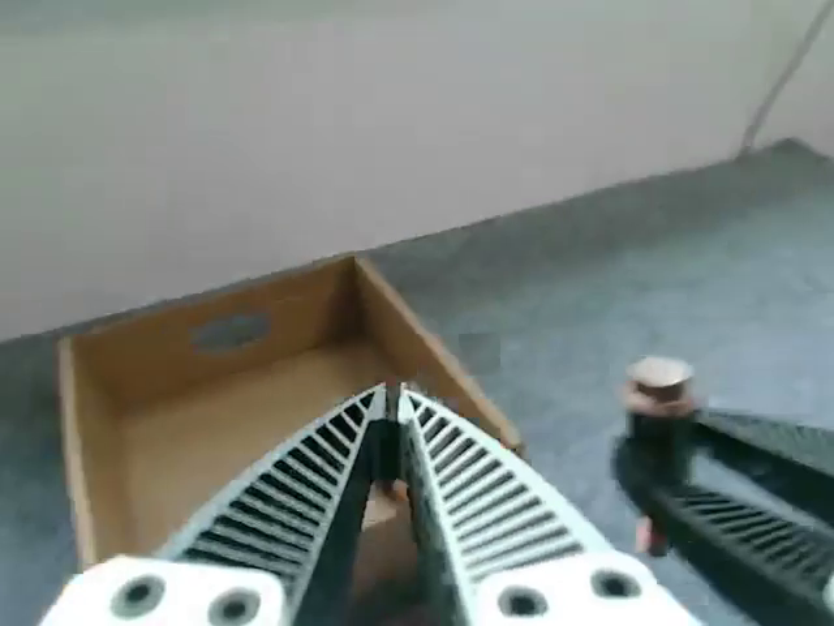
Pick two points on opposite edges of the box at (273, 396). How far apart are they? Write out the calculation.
Physical size ≈ 18.2 cm
Edges: (65, 454), (443, 349)
Size in pixels = √((443 − 65)² + (454 − 349)²) = 392 px
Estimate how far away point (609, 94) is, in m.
0.522
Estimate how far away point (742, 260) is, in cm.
48.8
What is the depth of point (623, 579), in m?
0.074
